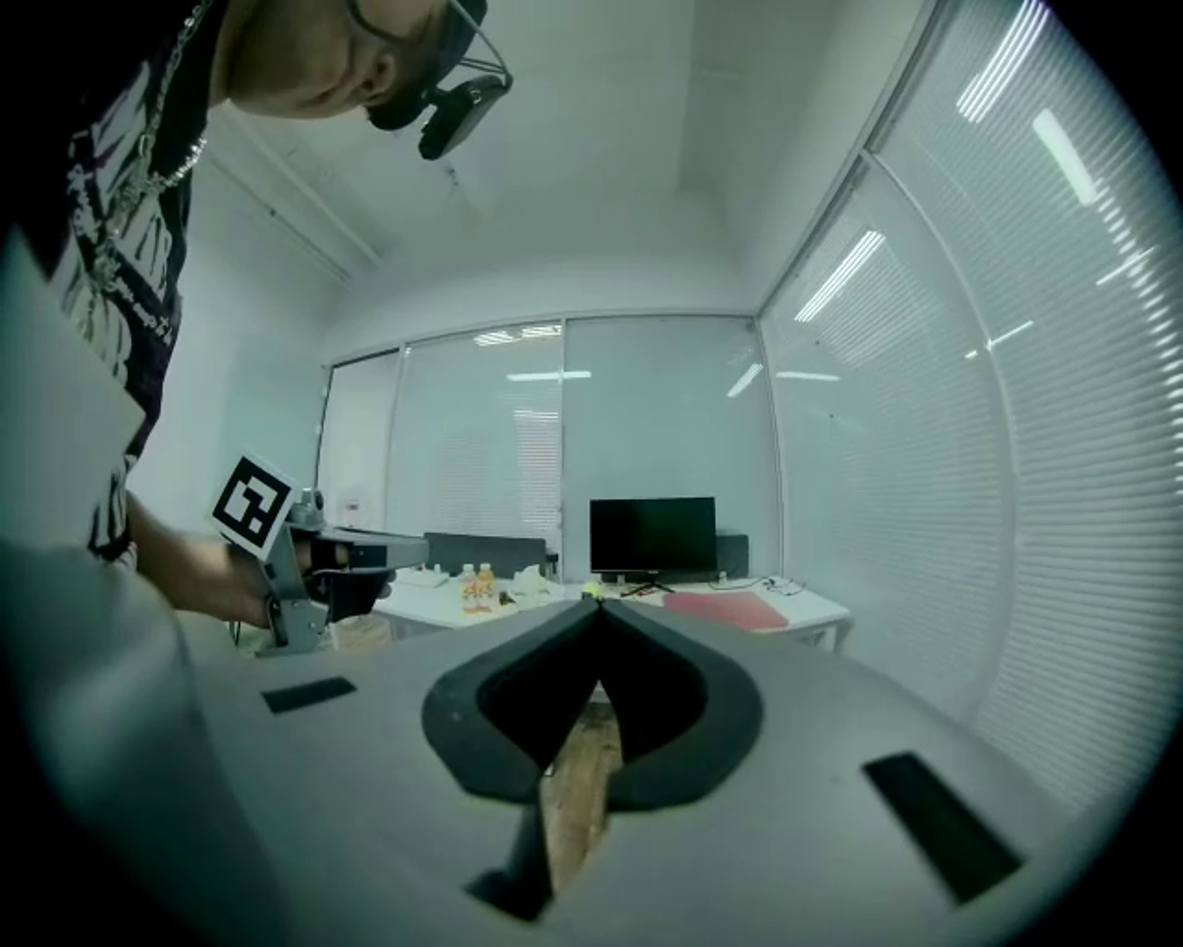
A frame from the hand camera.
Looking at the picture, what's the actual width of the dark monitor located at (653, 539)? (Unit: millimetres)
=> 355 mm
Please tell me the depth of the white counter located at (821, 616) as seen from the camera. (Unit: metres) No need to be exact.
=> 0.81 m
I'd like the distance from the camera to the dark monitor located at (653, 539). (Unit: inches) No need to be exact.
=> 52 in
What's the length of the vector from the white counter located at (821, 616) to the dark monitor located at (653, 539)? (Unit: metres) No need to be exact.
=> 0.80 m
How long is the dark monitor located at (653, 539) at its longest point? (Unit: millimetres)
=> 619 mm
